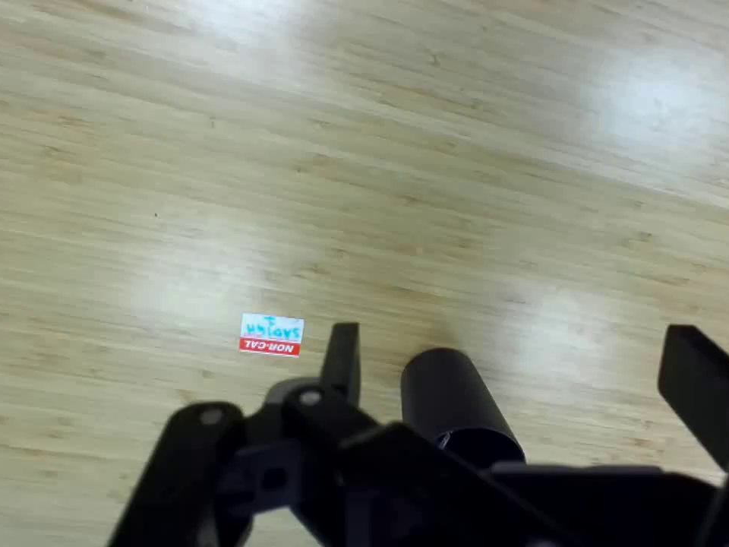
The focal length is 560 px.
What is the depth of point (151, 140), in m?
0.397
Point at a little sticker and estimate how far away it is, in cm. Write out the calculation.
Pixel: (269, 331)
Endpoints: (241, 331), (301, 338)
Size in the image = √((301 − 241)² + (338 − 331)²) = 60 px
Real size ≈ 5.0 cm
Distance = focal length × real size / size in the image = 560 × 5.0 / 60 = 46.7 cm
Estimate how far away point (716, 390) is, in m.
0.131
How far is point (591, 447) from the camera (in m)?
0.572
